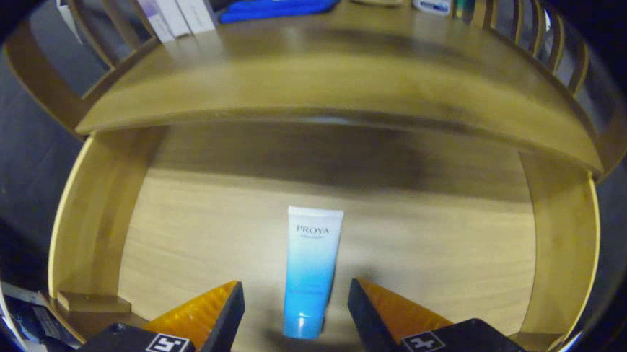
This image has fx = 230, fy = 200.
Depth to the wooden countertop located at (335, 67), please.
=> 4.7 in.
2 in of clearance, enough for the white-to-blue tube?
=> Yes.
